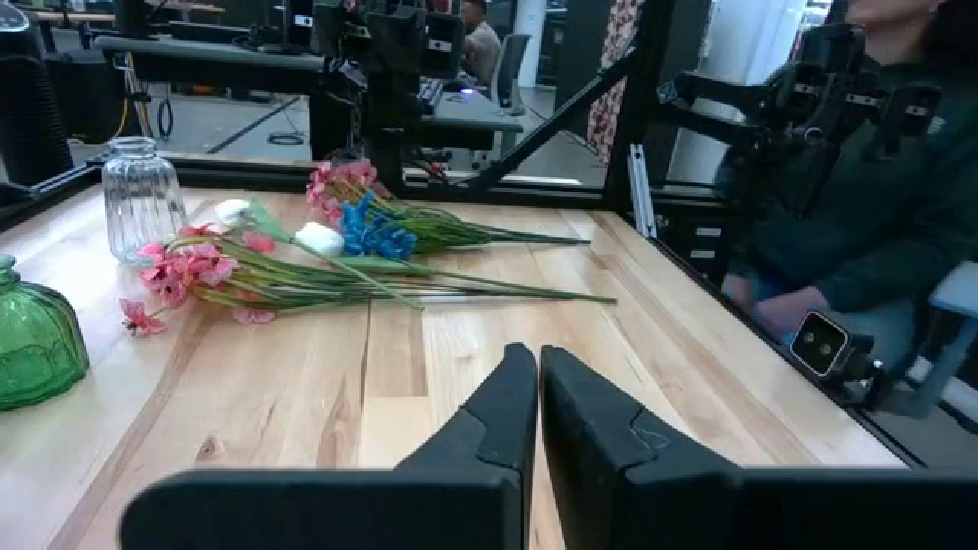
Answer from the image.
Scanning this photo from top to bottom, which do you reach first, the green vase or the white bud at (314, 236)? the white bud
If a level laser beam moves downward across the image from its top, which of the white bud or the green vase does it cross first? the white bud
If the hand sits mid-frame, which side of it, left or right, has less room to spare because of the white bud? left
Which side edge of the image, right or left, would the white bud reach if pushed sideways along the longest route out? right
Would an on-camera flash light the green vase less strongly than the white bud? no
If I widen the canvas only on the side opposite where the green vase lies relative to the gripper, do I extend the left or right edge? right
